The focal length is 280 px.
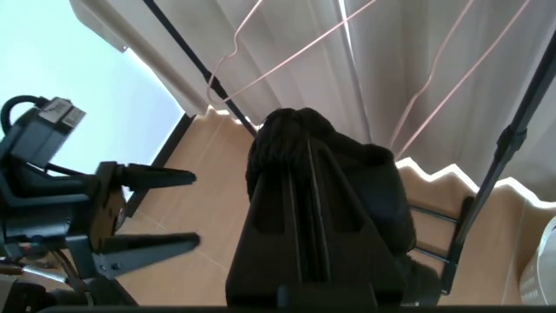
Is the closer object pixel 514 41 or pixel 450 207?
pixel 514 41

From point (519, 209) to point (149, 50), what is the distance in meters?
1.852

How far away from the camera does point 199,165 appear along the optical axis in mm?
1882

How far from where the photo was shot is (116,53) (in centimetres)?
159.6

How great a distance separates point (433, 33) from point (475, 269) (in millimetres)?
914

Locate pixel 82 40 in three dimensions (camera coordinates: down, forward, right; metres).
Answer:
(-0.608, 1.460, -1.018)

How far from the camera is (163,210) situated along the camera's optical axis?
1805 mm

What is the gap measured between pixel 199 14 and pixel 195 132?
1.139m

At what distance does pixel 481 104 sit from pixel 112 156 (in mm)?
1880

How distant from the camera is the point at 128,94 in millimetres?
1720

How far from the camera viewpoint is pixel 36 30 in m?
1.317

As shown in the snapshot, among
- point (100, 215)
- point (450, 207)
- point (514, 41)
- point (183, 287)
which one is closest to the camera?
point (100, 215)

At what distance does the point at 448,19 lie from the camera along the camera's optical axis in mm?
608

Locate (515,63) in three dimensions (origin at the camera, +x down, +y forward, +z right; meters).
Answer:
(-0.206, 0.620, 0.530)

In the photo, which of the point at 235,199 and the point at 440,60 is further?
the point at 235,199

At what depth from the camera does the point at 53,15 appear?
134.2 centimetres

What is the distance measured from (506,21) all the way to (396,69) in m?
0.283

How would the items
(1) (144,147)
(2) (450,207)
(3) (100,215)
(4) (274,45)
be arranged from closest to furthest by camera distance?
(3) (100,215) → (4) (274,45) → (2) (450,207) → (1) (144,147)

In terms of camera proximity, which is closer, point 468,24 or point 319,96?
point 468,24

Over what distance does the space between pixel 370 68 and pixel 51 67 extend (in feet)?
5.063

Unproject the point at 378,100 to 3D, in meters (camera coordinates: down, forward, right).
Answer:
(-0.188, 0.942, 0.339)

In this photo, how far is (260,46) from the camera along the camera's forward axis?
1.014 metres

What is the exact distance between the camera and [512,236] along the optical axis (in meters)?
1.063
